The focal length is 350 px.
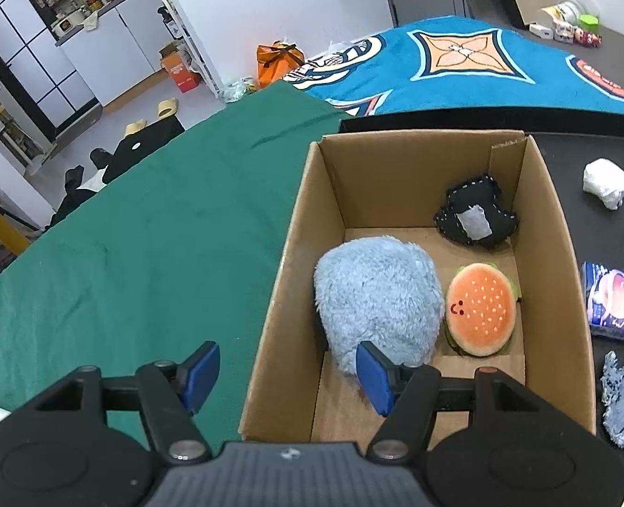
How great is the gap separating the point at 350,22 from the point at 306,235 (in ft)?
4.970

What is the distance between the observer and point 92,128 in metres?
2.071

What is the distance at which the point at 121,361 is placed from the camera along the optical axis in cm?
29.8

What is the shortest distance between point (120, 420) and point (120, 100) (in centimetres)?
250.4

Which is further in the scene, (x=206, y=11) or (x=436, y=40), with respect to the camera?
(x=206, y=11)

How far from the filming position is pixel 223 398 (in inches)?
9.79

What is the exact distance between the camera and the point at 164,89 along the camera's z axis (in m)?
1.913

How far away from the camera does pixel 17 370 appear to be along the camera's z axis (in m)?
0.338

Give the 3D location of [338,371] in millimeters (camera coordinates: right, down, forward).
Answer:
(17, 75, 213)

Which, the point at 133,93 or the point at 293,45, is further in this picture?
the point at 133,93

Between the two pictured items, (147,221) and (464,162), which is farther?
(147,221)

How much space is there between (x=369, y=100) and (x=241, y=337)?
1.095ft

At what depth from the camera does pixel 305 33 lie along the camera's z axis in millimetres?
1258

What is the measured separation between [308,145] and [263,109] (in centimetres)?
13.6

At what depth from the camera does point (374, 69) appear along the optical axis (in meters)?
0.457

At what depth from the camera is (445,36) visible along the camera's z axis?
469mm

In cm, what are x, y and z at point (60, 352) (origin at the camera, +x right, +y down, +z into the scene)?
(-30.8, 12.1, 33.2)

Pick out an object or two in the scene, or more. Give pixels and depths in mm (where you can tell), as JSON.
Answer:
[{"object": "black tray", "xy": [620, 225]}, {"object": "green cloth", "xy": [129, 253], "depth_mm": 390}, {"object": "box", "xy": [293, 253], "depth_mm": 175}]
